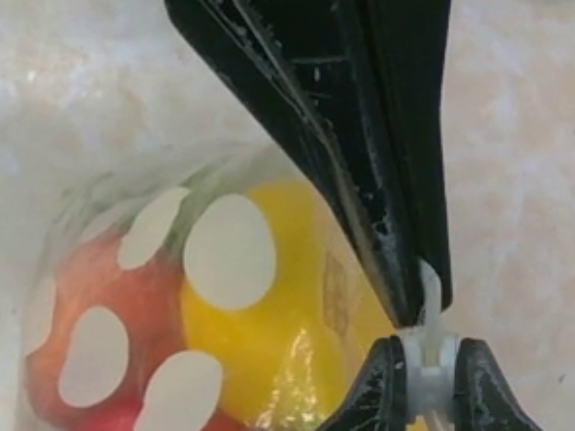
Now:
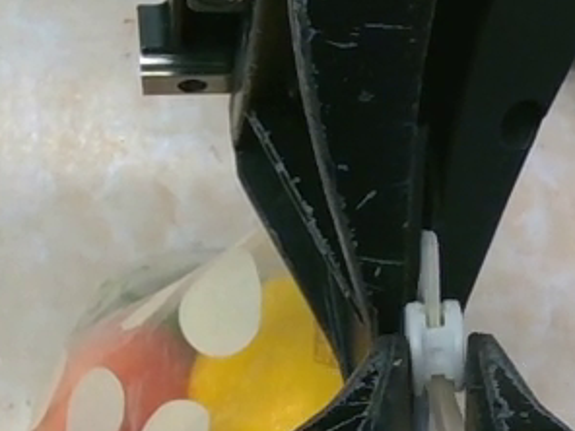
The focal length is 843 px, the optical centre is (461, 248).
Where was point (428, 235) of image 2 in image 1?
moved
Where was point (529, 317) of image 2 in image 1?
[503, 202]
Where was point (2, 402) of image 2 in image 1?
out of view
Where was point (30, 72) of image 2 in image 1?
out of view
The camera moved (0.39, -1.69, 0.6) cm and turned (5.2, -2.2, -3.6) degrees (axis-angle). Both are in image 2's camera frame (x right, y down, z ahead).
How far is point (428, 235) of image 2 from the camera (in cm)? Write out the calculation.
Same point in image 1: it moved, so can't triangulate
Estimated depth ≈ 14.8 cm
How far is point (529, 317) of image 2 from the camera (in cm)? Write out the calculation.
Same point in image 1: (503, 202)
Lens distortion: small
Corrected for the turn = (503, 202) rotated by (-5.2, 2.2, 3.6) degrees = (536, 282)
Parallax in y = 282 - 317 = -35 px
Pixels from centre = 282 - 248 = 34 px
Depth = (focal length × move down - pixels from centre × move ahead) / parallax = (843 × (-1.69) - 34 × 0.6) / (-35) = (-1424.67 - 20.4) / (-35) = -1445.07 / (-35) = 41.3 cm
